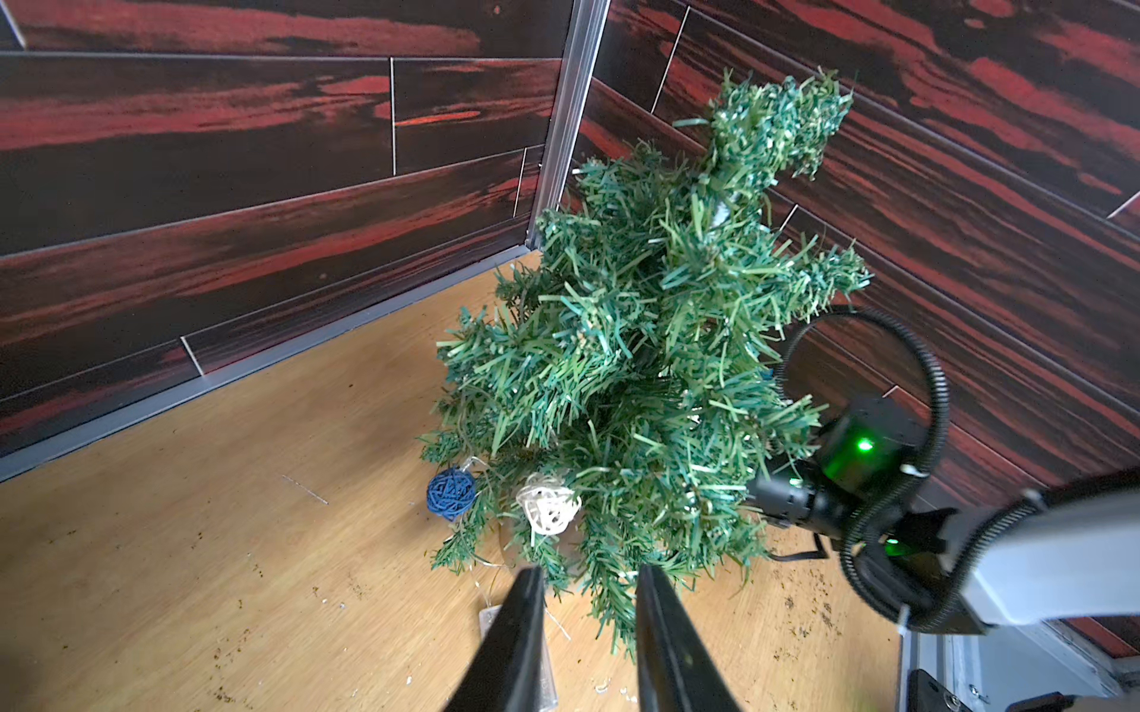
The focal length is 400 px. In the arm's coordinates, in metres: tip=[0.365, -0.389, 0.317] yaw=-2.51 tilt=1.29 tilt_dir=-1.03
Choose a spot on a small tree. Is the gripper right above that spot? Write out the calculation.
Small tree: at (615, 389)
Spot straight below the gripper: below the image
Gap right in the image ≈ 0.026 m
Gap up in the image ≈ 0.098 m
Image right, in the arm's axes = (cos(yaw), sin(yaw)) = (cos(-2.51), sin(-2.51)) = (-0.807, -0.590)
Image up, in the arm's axes = (-sin(yaw), cos(yaw)) = (0.590, -0.807)
Move = gap right * image right + gap up * image up = 0.026 * (-0.807, -0.590) + 0.098 * (0.590, -0.807) = (0.037, -0.094) m
New position = tip + move = (0.365, -0.389) + (0.037, -0.094) = (0.402, -0.483) m
Distance to move = sqrt(0.037^2 + (-0.094)^2) = 0.101 m
Lined up (within 0.02 m)? 0.101 >= 0.02, so no
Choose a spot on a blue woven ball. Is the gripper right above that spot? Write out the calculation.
Blue woven ball: at (453, 485)
Spot straight below the gripper: below the image
Gap right in the image ≈ -0.044 m
Gap up in the image ≈ 0.099 m
Image right, in the arm's axes = (cos(yaw), sin(yaw)) = (cos(-2.51), sin(-2.51)) = (-0.807, -0.590)
Image up, in the arm's axes = (-sin(yaw), cos(yaw)) = (0.590, -0.807)
Move = gap right * image right + gap up * image up = -0.044 * (-0.807, -0.590) + 0.099 * (0.590, -0.807) = (0.094, -0.054) m
New position = tip + move = (0.365, -0.389) + (0.094, -0.054) = (0.459, -0.443) m
Distance to move = sqrt(0.094^2 + (-0.054)^2) = 0.108 m
Lined up (within 0.02 m)? 0.108 >= 0.02, so no
